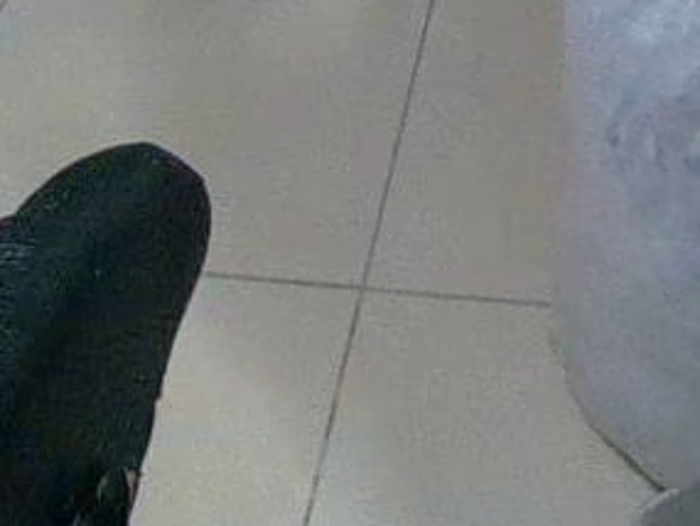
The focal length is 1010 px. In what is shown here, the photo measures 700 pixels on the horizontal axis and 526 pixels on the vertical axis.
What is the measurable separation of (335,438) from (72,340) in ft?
2.654

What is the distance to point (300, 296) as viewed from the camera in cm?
93.8

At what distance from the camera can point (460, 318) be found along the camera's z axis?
87.9 cm

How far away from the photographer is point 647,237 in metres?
0.542

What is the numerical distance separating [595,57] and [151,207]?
47.5 centimetres

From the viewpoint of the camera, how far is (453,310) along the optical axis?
2.898ft

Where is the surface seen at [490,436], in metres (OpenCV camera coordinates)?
(0.116, 0.139, 0.828)

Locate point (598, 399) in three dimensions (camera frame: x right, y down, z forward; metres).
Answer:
(0.180, 0.097, 0.724)

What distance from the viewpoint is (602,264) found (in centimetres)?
59.2

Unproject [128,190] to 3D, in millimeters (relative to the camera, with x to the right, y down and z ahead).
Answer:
(-20, -7, 93)

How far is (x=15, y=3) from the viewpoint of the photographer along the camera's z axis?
1241 mm

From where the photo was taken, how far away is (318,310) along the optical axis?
36.39 inches

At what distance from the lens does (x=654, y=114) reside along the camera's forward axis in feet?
1.652

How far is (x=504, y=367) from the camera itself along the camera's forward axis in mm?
849
